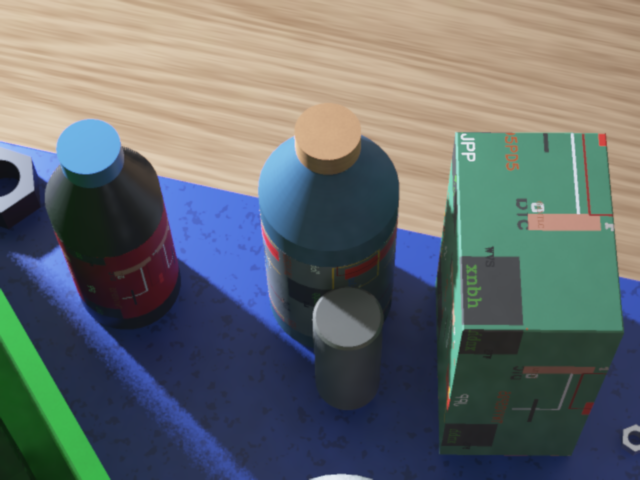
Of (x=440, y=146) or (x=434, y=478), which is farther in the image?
(x=440, y=146)

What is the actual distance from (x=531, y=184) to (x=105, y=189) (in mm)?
200

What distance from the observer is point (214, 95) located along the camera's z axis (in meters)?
1.587

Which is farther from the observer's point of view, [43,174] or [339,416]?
[43,174]

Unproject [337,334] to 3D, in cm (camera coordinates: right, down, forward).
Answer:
(0.8, 4.6, 68.2)

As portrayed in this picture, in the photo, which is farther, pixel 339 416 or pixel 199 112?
pixel 199 112

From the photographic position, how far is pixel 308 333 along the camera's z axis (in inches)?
29.64

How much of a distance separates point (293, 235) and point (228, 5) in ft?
3.353

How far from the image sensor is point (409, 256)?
79.4 centimetres

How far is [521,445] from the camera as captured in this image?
0.724m

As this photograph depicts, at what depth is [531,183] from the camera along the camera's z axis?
63.2 cm

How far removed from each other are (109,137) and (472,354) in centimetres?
19.7

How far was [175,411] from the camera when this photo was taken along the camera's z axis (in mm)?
753

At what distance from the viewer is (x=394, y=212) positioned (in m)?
0.673

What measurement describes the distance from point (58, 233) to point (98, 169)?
5.8 centimetres

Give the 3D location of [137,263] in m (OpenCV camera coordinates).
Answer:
(-0.092, 0.012, 0.713)

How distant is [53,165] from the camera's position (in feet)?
2.706
